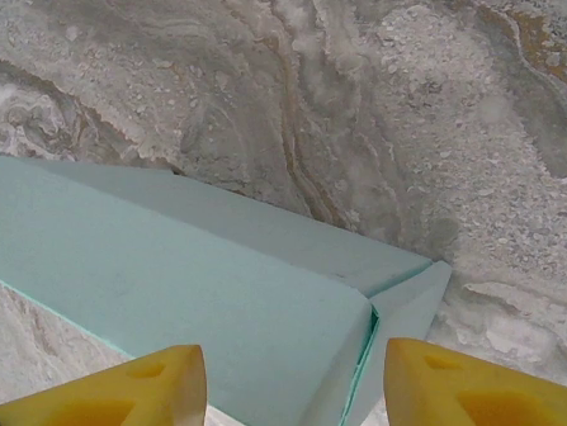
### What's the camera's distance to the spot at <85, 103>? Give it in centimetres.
Depth: 30.9 cm.

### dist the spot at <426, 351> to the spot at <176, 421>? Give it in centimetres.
About 4.2 cm.

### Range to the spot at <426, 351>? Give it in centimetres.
About 8.5 cm from the camera.

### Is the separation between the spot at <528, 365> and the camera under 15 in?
Yes

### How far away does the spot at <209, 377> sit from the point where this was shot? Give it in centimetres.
The spot at <209, 377> sits about 11.1 cm away.

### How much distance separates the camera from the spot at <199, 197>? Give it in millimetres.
Approximately 213 mm.

